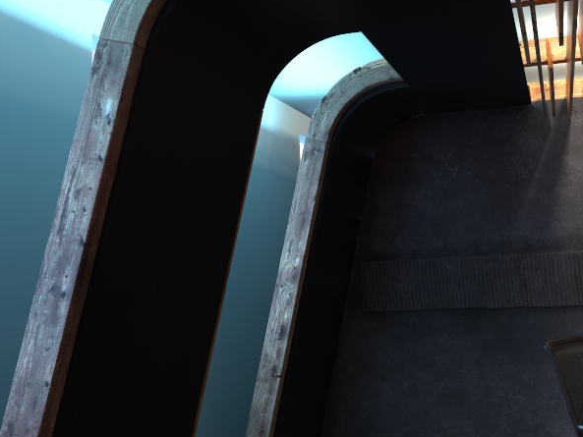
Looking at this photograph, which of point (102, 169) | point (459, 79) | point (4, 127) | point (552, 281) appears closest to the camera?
point (102, 169)

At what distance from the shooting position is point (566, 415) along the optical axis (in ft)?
25.6

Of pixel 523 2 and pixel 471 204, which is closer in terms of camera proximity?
pixel 523 2

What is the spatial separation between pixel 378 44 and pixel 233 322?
343 cm

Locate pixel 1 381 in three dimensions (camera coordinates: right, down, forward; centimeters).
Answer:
(-150, 82, 468)

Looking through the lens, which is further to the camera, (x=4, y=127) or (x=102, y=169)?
(x=4, y=127)

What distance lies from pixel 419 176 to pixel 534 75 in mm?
1908

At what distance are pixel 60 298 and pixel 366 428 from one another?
5127 millimetres

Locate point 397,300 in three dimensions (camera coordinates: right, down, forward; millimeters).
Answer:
(964, 718, 8218)

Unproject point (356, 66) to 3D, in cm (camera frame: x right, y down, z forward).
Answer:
(63, -145, 820)

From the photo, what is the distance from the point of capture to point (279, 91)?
923 centimetres

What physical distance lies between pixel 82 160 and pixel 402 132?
16.5ft

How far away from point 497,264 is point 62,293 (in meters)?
5.13

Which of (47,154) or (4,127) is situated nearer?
(4,127)

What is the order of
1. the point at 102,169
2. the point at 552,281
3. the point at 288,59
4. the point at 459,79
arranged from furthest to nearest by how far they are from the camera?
the point at 552,281 > the point at 459,79 > the point at 288,59 > the point at 102,169

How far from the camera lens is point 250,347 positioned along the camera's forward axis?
8334mm

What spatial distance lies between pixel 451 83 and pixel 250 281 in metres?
2.89

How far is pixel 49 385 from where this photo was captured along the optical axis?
12.0 ft

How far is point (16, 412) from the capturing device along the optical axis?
12.1ft

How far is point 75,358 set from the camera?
3.74 meters

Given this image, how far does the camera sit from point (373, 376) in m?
8.28

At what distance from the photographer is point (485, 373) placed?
7.99 m

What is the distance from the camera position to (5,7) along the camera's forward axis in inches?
185
